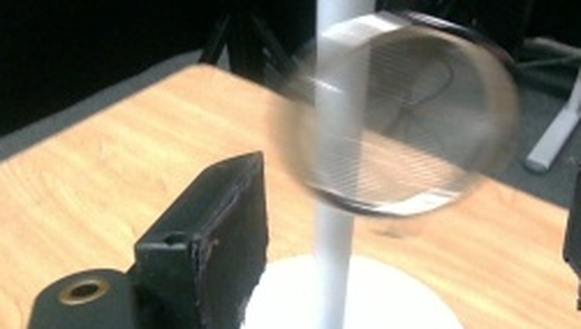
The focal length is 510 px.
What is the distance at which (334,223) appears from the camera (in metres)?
0.227

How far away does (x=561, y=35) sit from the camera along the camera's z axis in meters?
1.825

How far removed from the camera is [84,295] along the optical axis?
0.234 ft

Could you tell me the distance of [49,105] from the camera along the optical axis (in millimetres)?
1486

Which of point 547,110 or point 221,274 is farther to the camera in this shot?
point 547,110

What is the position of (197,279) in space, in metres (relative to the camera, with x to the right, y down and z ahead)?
(-0.012, 0.016, 0.072)

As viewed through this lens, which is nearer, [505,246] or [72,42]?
[505,246]

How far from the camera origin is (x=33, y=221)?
0.480m

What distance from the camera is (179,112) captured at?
607 millimetres

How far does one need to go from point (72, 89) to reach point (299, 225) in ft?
4.079

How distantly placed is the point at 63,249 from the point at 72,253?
1.0 centimetres

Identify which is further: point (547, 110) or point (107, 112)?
point (547, 110)

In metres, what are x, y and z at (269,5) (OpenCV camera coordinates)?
(-0.059, -0.499, 1.613)

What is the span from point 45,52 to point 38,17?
93mm

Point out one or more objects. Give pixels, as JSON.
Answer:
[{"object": "blurred strainer", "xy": [399, 117]}]

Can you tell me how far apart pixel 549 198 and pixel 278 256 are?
3.686 feet

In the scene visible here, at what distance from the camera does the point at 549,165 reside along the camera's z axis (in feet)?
4.519

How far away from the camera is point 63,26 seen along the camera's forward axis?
1398mm
